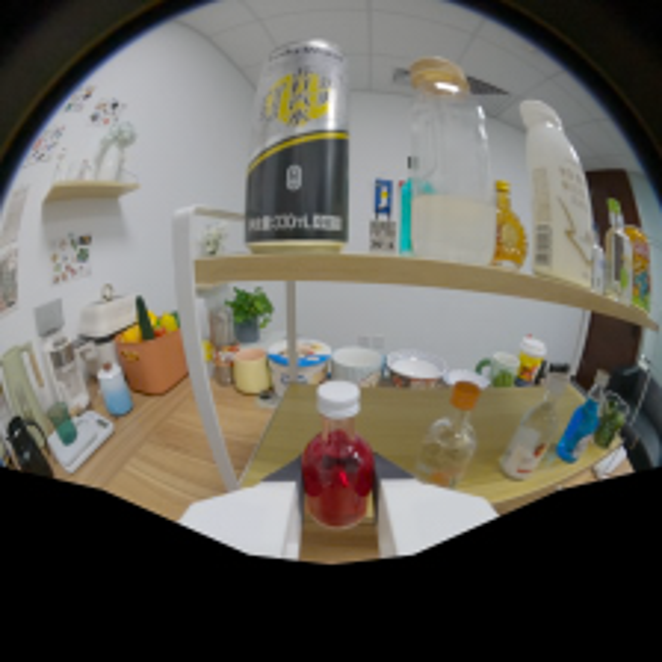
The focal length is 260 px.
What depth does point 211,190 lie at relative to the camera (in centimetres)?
123.1

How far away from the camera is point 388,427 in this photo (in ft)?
0.82

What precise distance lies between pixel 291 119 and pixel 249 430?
0.49 m

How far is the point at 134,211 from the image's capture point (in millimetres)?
697

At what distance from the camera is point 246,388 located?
577 millimetres

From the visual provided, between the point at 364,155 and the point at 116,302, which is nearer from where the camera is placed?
the point at 116,302

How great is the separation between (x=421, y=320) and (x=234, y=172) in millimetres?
1781

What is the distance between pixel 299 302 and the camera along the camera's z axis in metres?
2.01

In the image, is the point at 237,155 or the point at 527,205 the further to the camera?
the point at 527,205

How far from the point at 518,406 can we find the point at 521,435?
14.5 centimetres

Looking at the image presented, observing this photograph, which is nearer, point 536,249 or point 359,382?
point 536,249

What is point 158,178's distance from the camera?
76.9 cm

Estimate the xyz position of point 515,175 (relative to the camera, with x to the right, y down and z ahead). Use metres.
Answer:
(1.603, -1.367, 1.452)

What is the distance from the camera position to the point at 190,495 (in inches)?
11.37

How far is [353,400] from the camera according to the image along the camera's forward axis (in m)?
0.10

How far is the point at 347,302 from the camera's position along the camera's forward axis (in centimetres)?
197.0

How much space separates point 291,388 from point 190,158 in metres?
1.34

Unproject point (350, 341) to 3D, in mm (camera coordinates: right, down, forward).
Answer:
(152, 68, 2062)

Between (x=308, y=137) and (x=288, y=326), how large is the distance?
0.797 feet

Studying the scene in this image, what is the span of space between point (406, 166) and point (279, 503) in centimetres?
209.4

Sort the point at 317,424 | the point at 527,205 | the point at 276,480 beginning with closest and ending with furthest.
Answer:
the point at 276,480, the point at 317,424, the point at 527,205

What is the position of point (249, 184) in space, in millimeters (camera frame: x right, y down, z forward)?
(-40, -72, 107)

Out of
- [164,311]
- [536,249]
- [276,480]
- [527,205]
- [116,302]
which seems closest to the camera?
[276,480]
